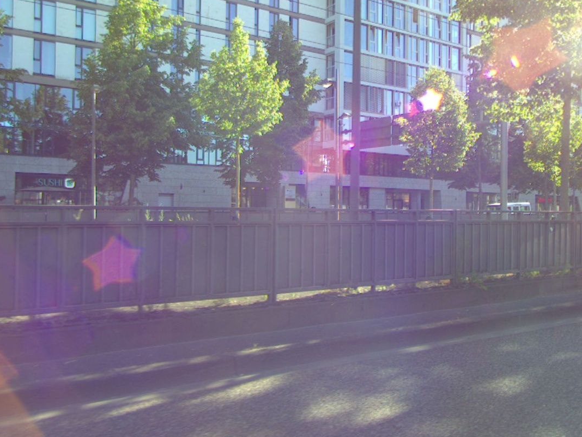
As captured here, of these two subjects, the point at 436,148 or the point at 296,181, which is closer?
the point at 436,148

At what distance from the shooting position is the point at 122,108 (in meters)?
26.0

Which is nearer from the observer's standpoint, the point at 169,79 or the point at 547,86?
the point at 547,86

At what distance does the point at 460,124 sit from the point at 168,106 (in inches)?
549

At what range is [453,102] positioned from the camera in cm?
2400

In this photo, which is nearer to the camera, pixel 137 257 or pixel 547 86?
pixel 137 257

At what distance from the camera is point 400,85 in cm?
5590

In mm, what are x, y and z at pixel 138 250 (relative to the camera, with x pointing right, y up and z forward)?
(-1378, -275, 4744)

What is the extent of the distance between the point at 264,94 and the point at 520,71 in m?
10.4

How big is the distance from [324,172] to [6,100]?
33913mm

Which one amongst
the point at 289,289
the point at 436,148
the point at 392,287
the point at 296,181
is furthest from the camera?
the point at 296,181

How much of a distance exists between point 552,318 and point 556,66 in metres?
3.70

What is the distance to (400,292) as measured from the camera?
257 inches

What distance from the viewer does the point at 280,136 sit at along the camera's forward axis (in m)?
32.1

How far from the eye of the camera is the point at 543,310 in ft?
23.8

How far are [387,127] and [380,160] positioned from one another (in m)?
24.6

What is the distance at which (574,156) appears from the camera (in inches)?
2290

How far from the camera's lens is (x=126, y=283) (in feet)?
15.6

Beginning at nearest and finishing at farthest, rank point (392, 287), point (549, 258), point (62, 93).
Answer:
1. point (392, 287)
2. point (549, 258)
3. point (62, 93)

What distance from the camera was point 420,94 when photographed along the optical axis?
24.4 metres

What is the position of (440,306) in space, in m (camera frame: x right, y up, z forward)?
(1.84, -1.04, 6.91)

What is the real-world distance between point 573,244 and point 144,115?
2142 cm

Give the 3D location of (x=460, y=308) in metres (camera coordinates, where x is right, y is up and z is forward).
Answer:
(2.09, -1.07, 6.94)
